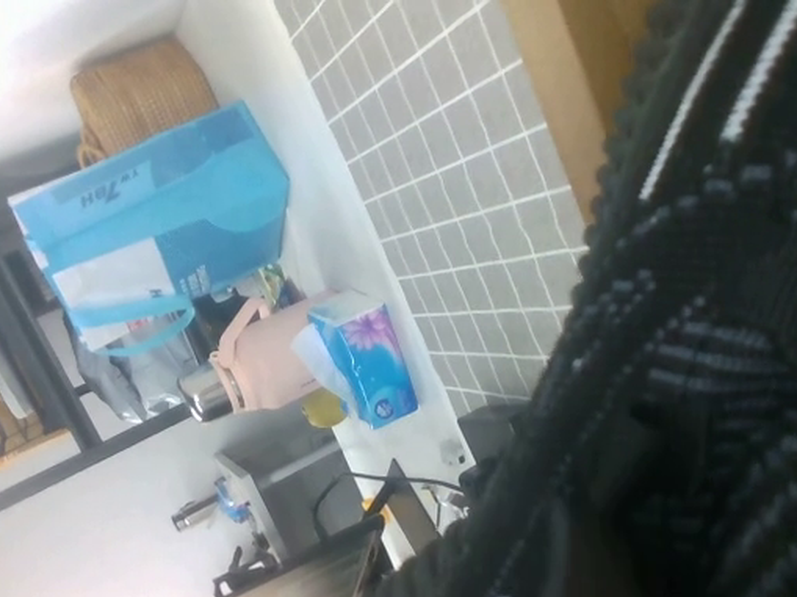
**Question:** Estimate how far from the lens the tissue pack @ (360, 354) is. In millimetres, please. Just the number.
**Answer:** 1030

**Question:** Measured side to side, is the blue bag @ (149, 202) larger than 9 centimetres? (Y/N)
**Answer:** Y

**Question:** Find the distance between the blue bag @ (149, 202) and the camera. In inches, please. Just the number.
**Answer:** 43.3

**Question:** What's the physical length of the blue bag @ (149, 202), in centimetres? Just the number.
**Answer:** 29.9

